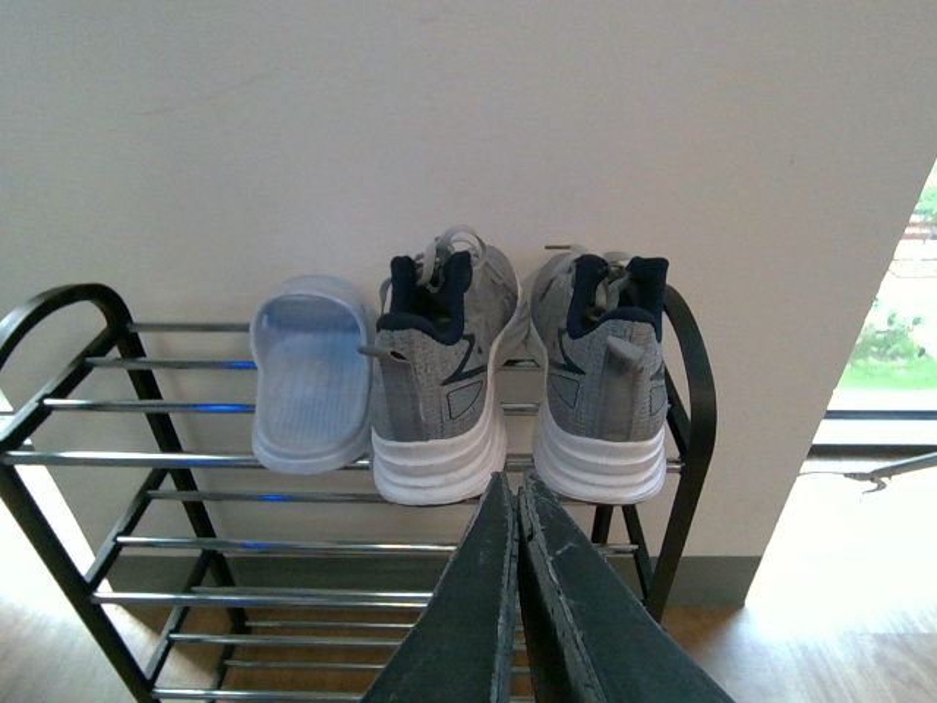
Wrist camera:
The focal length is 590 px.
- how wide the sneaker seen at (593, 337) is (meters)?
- 0.065 m
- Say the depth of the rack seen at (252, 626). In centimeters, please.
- 81.4 cm
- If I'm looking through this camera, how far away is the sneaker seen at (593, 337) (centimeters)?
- 29.8 cm
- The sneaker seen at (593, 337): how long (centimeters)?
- 14.9 cm
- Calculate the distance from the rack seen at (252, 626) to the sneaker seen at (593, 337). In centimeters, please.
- 74.3 cm
